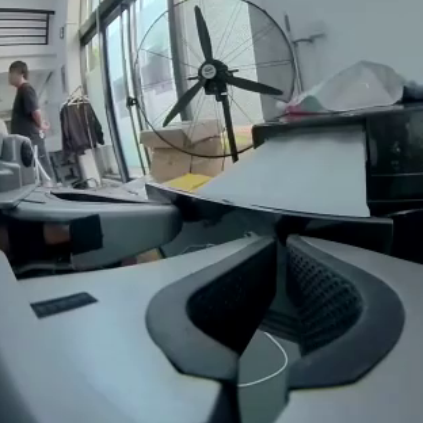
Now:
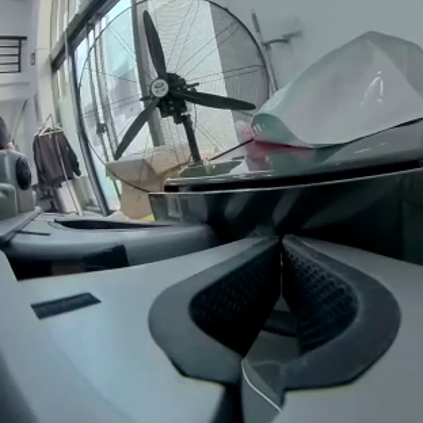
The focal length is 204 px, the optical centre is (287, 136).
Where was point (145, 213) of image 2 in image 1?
[175, 176]
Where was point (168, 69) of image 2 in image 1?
[214, 56]
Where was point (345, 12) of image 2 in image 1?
[362, 21]
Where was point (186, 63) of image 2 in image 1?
[228, 52]
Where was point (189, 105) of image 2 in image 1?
[228, 86]
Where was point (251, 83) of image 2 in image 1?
[280, 73]
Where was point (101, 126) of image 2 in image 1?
[130, 100]
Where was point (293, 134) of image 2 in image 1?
[322, 105]
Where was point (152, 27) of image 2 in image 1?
[202, 20]
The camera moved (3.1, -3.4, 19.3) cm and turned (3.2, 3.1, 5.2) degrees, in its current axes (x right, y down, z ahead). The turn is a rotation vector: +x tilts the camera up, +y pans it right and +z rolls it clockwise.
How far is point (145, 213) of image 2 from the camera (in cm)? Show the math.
Same point in image 1: (175, 176)
Lens distortion: too large to triangulate
Depth by eye ≈ 96.6 cm
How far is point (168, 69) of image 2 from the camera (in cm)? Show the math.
Same point in image 1: (214, 56)
Lens distortion: too large to triangulate
Depth by eye ≈ 68.9 cm
